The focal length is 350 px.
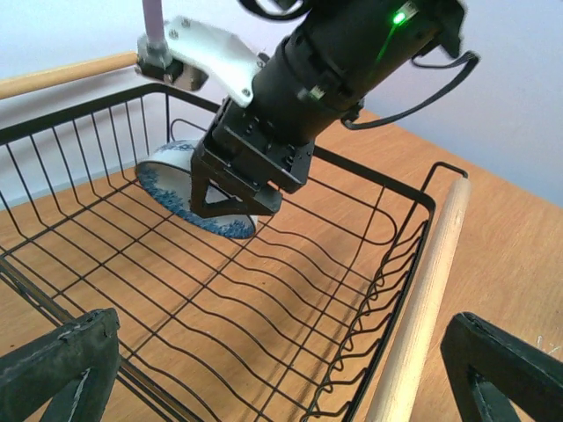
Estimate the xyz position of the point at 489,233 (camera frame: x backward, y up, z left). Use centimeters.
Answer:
(-58.3, -4.3, -36.0)

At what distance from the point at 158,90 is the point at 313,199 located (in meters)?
0.298

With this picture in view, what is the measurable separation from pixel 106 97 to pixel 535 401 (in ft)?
1.670

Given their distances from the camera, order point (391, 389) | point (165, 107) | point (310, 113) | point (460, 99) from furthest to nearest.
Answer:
point (460, 99), point (165, 107), point (310, 113), point (391, 389)

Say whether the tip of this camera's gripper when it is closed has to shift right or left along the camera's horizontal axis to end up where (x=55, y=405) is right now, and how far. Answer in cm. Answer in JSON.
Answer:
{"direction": "left", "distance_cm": 5.2}

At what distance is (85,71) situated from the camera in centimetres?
41.7

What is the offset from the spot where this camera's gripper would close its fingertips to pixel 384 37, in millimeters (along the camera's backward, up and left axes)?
(-69, 116, -50)

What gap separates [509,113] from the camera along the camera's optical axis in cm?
69.7

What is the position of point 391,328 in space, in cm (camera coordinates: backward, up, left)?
(-25.3, -8.8, -8.3)

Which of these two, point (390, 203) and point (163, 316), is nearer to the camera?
point (163, 316)

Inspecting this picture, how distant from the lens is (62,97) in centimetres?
46.3

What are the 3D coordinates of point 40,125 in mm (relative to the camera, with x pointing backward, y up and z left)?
(-393, 96, 275)

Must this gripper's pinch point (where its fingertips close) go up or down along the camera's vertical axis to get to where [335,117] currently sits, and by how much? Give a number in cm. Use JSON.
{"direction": "up", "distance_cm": 8.9}

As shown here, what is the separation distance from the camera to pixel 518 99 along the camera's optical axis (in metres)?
0.677

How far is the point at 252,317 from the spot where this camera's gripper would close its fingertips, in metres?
0.323

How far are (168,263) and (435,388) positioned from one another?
0.345 m

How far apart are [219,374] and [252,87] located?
284 millimetres

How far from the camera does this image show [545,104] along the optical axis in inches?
25.58

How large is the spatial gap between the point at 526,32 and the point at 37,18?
78.4 centimetres

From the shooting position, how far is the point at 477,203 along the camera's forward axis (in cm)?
64.6

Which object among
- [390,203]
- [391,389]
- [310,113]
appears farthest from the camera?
[390,203]

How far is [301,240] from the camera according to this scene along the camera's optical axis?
0.509 m

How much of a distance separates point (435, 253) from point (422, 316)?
60 mm

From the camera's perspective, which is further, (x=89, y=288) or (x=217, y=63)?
(x=89, y=288)

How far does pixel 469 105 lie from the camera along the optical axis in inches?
29.34

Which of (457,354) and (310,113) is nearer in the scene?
(457,354)

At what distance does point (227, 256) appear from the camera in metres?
0.466
